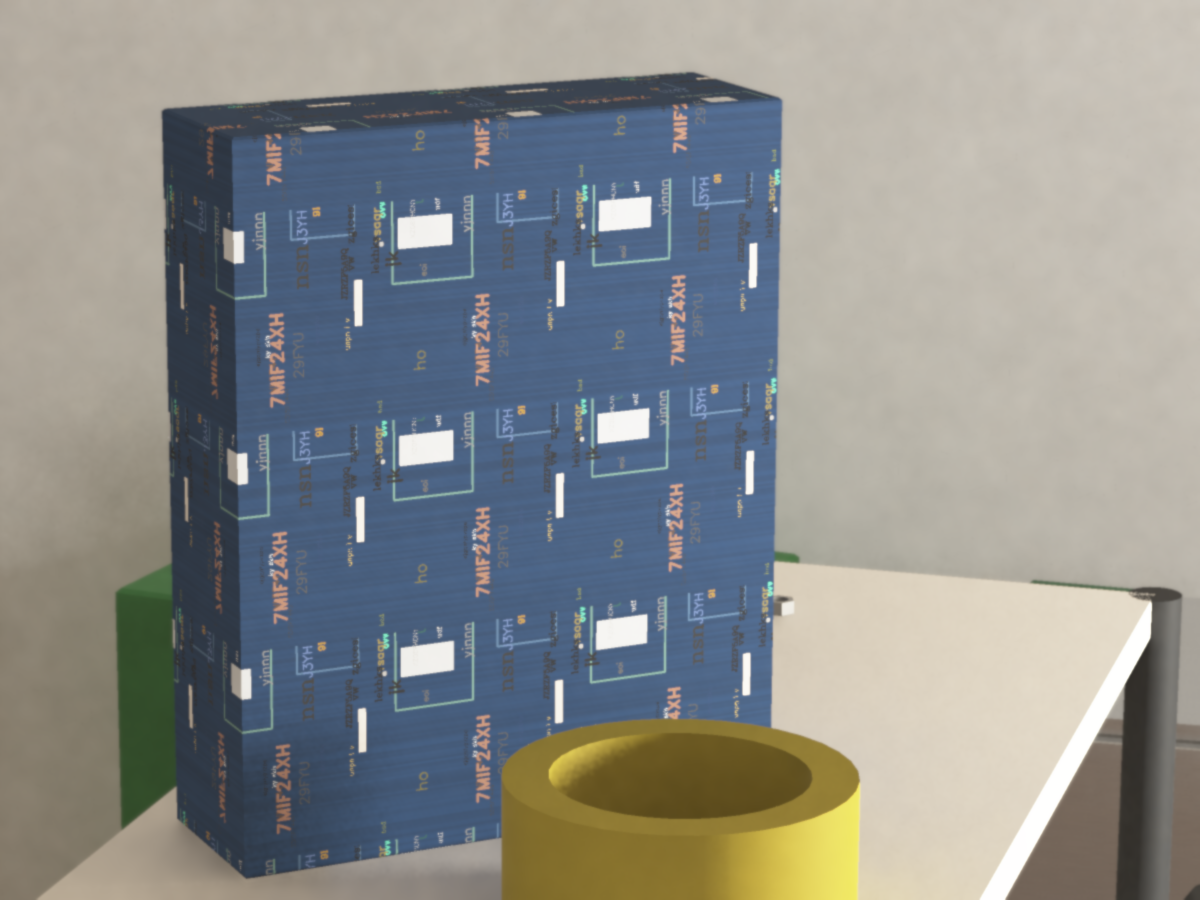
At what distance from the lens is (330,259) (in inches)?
44.55

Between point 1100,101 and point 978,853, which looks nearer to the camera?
point 978,853

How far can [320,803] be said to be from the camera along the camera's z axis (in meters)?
1.17

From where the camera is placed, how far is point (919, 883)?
1166mm

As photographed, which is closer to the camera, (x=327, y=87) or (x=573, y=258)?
(x=573, y=258)

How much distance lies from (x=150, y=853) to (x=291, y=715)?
69 millimetres

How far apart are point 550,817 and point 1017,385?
2717 millimetres

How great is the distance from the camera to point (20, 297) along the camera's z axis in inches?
156.45

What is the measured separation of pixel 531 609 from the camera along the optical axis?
118.8 cm

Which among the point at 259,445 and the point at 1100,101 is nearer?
the point at 259,445

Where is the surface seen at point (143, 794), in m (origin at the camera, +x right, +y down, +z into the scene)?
(-0.425, 0.321, 3.605)

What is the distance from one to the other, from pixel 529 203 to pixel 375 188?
51 mm

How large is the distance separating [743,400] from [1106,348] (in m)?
2.57

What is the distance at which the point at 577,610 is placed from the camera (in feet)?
3.92

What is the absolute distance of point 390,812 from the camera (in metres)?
1.18

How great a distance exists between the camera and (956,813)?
4.024 ft

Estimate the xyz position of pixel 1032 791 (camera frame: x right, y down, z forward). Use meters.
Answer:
(0.139, 0.110, 1.247)
